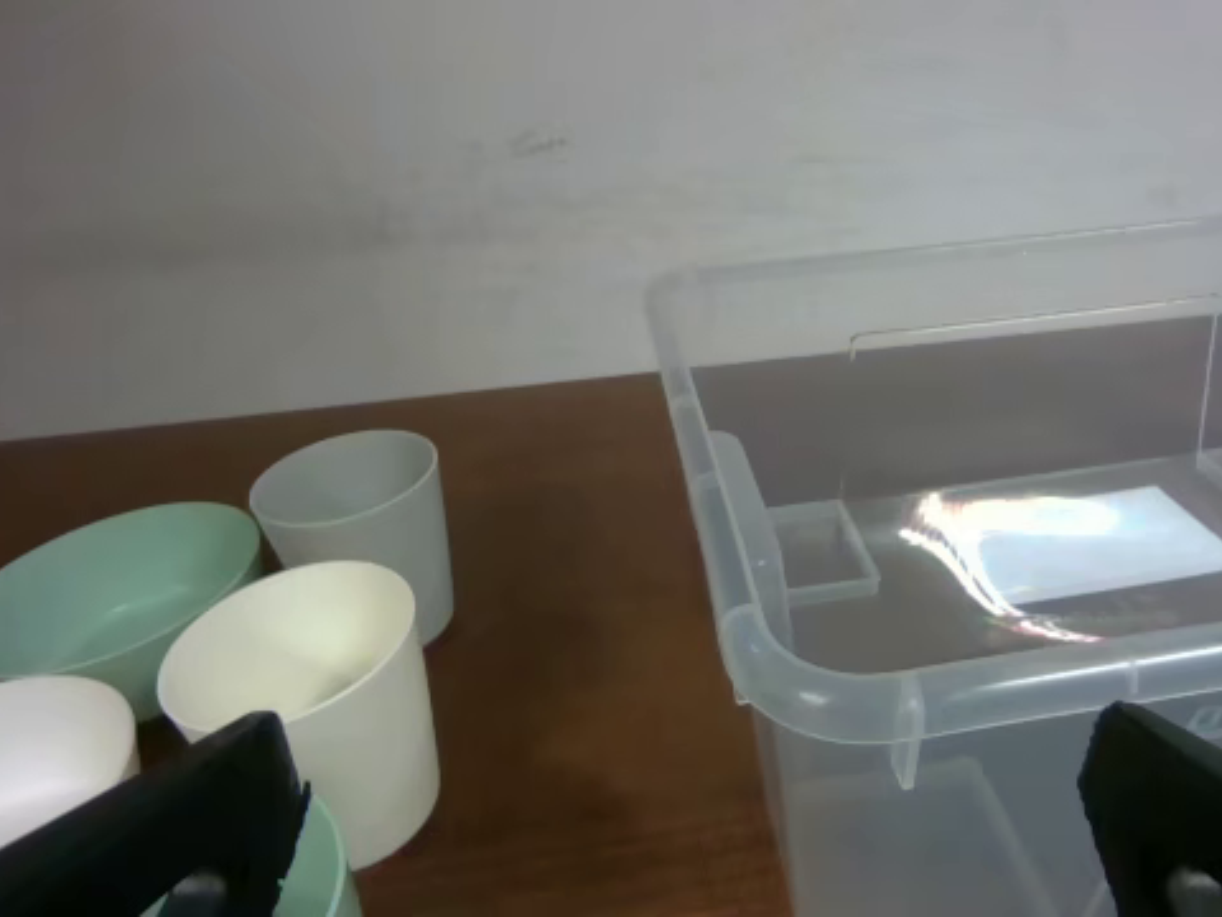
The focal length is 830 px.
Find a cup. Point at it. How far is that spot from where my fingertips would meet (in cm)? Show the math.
Where the fingertips would meet: at (692, 753), depth ≈ 9.5 cm
Cup: at (344, 523), depth ≈ 31.9 cm
Ahead = object depth - fingertip depth = 31.9 - 9.5 = 22.4 cm
Right of the fingertips ≈ -13.7 cm
Down from the fingertips ≈ -0.9 cm
Straight-line distance = √(ahead² + right² + down²) = √(22.4² + (-13.7)² + (-0.9)²) = 26.3 cm
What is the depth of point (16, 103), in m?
0.499
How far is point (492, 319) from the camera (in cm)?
59.2
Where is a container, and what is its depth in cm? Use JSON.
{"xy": [1090, 480], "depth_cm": 44.7}
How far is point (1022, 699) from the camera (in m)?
0.153
